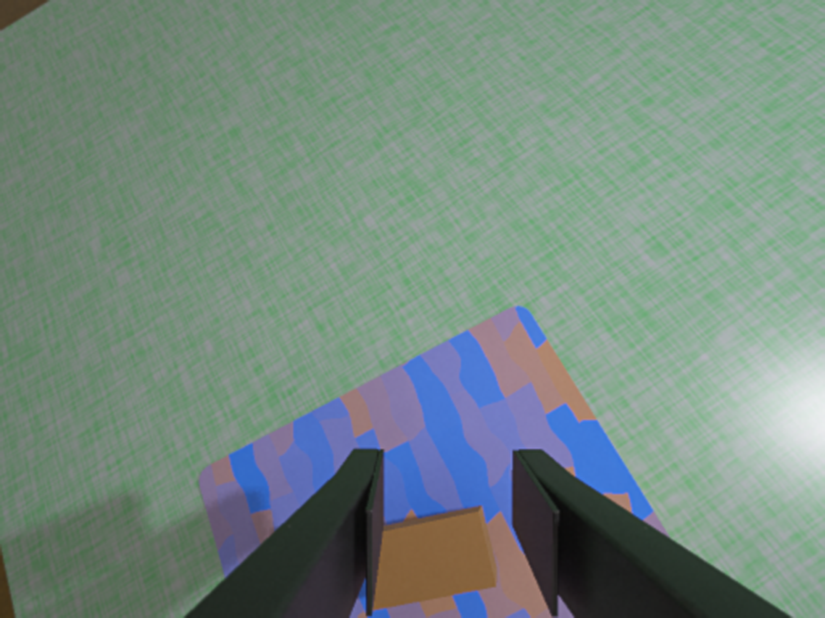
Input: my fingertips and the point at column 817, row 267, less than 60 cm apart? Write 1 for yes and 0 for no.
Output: 1
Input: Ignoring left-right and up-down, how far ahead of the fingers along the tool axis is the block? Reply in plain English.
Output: Close to 6.9 cm.
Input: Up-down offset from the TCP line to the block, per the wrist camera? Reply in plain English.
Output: Offset is 5.9 cm down.
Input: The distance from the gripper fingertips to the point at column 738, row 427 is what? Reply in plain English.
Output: Something like 17.7 cm.
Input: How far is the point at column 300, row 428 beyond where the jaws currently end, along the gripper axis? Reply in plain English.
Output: Still 13.4 cm.
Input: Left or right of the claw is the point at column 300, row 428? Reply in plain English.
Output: Left for the point at column 300, row 428.
